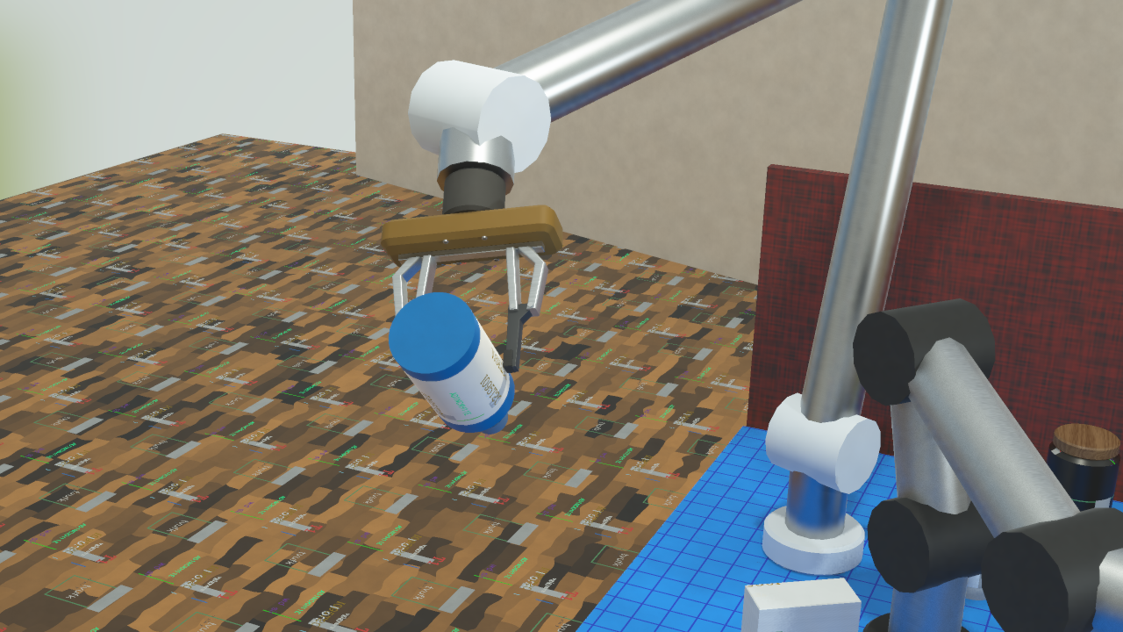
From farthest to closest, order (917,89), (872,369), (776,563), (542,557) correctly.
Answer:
(542,557), (776,563), (917,89), (872,369)

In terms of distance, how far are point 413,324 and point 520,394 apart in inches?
119.67

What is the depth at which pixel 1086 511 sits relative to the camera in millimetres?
1095

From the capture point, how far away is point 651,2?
1300mm

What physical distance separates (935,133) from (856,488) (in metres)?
3.194

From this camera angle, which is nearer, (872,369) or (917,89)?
(872,369)

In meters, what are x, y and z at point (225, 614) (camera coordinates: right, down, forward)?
(-0.709, 0.628, 2.945)

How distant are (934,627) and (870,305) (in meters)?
0.353

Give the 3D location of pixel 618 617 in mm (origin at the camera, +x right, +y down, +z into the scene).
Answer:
(60, 318, 1475)

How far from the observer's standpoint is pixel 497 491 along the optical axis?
3.515 m

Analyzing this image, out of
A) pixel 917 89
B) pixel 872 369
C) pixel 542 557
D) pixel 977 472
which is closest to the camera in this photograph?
pixel 977 472

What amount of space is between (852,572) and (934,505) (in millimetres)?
290

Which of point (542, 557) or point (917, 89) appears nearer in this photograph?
point (917, 89)

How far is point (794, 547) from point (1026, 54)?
3.123 m

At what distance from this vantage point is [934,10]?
4.739 feet

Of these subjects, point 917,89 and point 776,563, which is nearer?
point 917,89

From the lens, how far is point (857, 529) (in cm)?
160.0

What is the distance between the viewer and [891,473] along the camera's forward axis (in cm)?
182.1

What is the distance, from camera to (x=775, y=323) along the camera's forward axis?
6.393 feet

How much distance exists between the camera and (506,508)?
3428mm

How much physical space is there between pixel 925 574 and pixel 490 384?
474mm

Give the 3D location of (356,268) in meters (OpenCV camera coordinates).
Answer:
(-0.759, -0.177, 5.179)

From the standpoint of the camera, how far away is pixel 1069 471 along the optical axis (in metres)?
1.574
